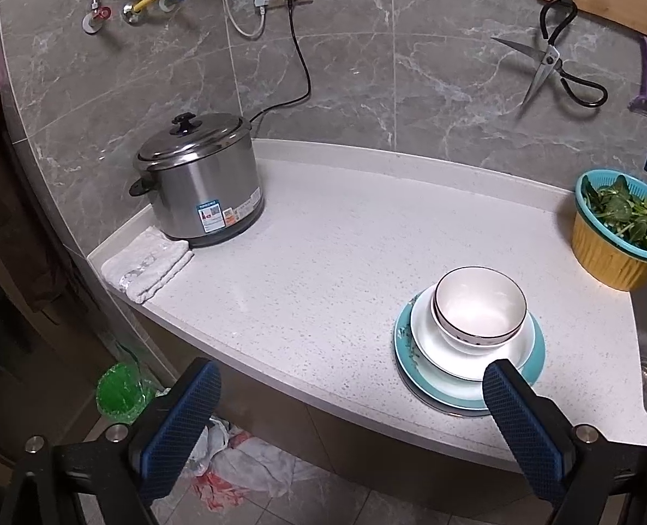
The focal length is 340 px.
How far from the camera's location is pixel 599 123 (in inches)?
20.72

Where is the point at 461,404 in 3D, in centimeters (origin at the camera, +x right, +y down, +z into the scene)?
(15.7, 16.4, 34.4)

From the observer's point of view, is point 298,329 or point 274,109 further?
point 274,109

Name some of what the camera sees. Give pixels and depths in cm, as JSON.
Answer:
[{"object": "white dish", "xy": [471, 363], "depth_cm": 35.1}, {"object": "folded cloth", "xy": [149, 263], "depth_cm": 62.3}, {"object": "steel rice cooker", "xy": [198, 181], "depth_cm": 58.6}, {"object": "teal plate", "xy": [536, 361], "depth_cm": 35.9}]

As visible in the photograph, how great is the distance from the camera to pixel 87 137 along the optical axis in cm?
55.5

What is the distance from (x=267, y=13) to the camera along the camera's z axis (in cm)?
71.9

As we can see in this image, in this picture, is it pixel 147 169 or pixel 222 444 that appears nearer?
pixel 147 169

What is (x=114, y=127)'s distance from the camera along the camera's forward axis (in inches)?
23.93

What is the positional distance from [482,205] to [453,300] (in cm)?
40.5

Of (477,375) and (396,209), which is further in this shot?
(396,209)

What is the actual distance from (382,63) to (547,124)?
41.3 centimetres

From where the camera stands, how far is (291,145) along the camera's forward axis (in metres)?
0.941

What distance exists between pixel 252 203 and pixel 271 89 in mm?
407

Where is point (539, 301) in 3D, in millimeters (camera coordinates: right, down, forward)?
(349, 62, 469)

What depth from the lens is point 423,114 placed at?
0.743 meters

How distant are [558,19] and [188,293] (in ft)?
2.919

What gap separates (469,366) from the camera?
350mm

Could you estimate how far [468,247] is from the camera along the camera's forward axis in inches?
23.04
